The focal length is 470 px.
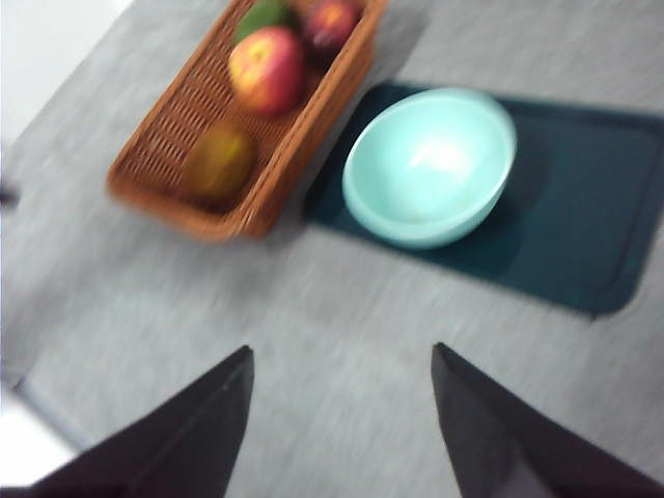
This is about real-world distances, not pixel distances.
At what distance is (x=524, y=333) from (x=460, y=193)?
4.71 inches

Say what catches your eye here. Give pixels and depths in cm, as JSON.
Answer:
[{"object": "mint-green bowl", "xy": [430, 167], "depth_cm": 39.0}, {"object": "wicker basket", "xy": [302, 156], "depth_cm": 42.9}, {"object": "kiwifruit", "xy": [220, 160], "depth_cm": 43.1}]

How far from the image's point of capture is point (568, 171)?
354 mm

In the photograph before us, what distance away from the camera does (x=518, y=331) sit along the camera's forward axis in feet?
1.043

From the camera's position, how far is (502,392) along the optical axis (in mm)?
94

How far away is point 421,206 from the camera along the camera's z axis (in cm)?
38.2

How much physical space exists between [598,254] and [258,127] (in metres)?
0.338

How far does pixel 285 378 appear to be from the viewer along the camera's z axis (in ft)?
1.189

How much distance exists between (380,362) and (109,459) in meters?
0.281

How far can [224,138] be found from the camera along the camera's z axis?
0.437 m

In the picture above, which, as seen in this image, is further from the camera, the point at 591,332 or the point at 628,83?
the point at 628,83

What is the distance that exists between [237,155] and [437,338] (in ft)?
0.806

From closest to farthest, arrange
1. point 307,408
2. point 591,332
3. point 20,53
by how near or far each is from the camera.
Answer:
1. point 591,332
2. point 307,408
3. point 20,53

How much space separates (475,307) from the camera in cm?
33.6

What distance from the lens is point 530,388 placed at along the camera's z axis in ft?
0.983

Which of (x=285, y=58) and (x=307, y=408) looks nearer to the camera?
(x=307, y=408)

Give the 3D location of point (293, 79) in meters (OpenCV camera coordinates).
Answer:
(-0.045, -0.160, 0.444)

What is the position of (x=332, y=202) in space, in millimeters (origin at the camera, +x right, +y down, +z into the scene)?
(-7, -41, 422)
